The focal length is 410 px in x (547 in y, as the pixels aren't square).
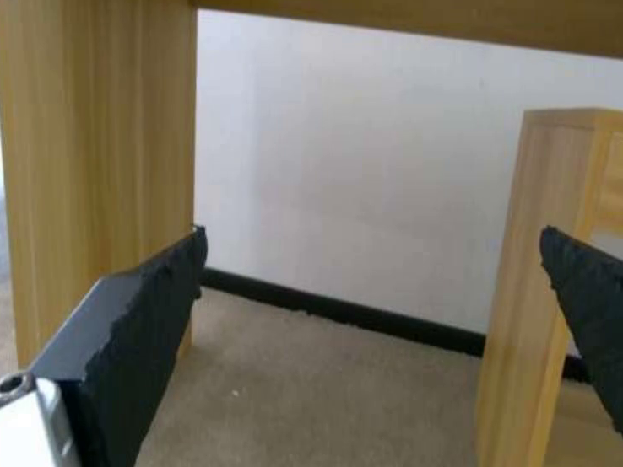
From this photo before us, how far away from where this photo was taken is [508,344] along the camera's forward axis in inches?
22.39

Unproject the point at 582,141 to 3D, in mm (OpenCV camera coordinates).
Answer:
(269, -69, 387)

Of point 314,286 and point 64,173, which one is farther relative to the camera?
point 314,286

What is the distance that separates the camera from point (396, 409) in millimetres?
785

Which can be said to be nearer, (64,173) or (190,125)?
(64,173)

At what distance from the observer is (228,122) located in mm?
1080

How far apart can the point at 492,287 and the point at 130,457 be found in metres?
0.982

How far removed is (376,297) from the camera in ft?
3.377

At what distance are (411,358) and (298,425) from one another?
339 mm

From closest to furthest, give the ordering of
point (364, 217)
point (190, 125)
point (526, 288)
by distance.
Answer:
point (526, 288) < point (190, 125) < point (364, 217)

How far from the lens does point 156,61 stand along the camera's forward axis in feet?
2.288

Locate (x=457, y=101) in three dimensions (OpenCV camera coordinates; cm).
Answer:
(33.2, -22.4, 90.8)

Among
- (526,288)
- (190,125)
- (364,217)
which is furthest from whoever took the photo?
(364,217)

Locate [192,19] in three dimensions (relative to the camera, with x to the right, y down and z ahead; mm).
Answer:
(-216, -293, 774)

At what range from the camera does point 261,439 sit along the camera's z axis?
693 millimetres

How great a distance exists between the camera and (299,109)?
1.022m

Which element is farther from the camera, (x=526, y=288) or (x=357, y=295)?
(x=357, y=295)

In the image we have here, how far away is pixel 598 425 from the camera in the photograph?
631 millimetres

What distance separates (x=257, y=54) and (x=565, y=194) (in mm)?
793

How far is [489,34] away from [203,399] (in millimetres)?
691

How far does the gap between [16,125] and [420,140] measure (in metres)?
0.748

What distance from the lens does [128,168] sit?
66.7 centimetres

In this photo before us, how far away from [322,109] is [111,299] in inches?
37.24
